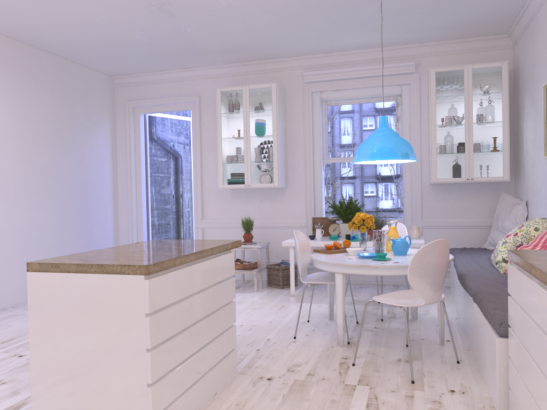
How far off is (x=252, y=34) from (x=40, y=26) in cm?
221

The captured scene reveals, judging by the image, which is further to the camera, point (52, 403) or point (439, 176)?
point (439, 176)

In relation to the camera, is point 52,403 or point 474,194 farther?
point 474,194

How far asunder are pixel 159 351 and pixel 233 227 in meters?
4.37

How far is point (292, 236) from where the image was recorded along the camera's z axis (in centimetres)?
628

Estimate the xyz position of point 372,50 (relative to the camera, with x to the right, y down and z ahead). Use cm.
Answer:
(123, -191, 587)

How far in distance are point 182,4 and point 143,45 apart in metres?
1.33

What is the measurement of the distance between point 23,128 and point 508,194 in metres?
5.62

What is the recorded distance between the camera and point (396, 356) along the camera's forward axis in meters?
3.28

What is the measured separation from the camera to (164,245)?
9.49ft

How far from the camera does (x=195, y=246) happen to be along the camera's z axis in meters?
2.82

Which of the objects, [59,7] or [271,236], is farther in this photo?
[271,236]

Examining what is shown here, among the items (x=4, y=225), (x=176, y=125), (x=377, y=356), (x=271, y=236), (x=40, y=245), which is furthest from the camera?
(x=176, y=125)

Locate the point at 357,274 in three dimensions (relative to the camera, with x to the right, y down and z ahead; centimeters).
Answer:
(60, 50, 341)

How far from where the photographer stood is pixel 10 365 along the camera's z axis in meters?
3.27

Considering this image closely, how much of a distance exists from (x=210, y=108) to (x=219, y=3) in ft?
7.45

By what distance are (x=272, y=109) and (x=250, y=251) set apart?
76.0 inches

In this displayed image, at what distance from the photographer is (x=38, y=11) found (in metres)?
4.49

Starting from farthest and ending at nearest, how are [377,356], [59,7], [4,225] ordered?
[4,225], [59,7], [377,356]

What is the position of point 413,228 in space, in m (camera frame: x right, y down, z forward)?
(1.55, 0.26, 5.24)

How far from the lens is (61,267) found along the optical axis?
86.4 inches

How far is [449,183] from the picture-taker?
5.71m

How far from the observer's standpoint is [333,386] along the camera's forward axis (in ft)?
9.18
